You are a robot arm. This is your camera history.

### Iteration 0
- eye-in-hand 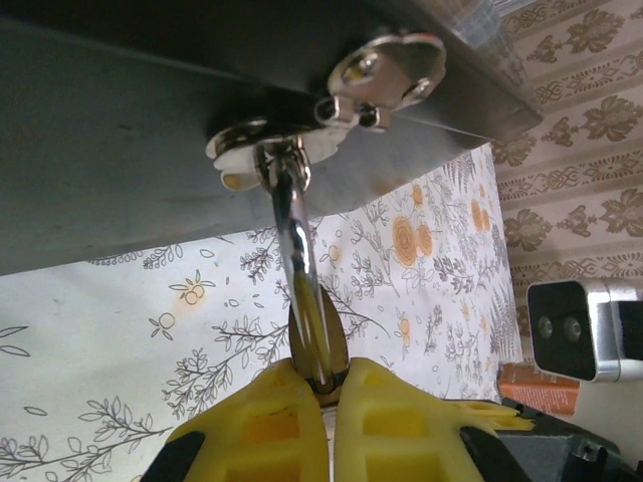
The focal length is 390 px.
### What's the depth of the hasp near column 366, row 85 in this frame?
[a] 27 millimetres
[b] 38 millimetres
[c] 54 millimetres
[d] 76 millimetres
c

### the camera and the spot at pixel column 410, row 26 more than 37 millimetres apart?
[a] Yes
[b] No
a

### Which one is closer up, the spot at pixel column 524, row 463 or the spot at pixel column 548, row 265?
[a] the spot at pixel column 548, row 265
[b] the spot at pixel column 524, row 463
b

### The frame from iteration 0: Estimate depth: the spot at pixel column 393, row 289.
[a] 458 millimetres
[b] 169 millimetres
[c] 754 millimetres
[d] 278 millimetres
d

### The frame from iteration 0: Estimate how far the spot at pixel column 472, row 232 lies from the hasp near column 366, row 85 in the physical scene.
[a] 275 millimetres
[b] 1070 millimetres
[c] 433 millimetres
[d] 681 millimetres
c


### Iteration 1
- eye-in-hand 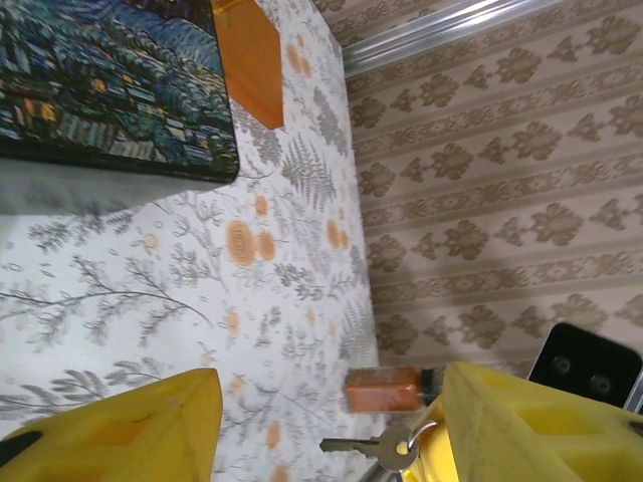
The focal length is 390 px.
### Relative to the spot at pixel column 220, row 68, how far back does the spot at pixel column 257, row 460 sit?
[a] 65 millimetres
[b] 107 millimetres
b

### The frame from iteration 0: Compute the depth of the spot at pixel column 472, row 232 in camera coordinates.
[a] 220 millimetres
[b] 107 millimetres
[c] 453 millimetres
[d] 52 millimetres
c

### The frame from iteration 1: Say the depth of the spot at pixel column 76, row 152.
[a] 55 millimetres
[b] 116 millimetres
b

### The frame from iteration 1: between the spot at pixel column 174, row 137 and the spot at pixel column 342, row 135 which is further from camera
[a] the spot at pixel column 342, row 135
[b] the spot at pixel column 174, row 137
a

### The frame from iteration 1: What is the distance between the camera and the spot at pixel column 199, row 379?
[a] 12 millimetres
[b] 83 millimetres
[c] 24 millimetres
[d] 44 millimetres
b

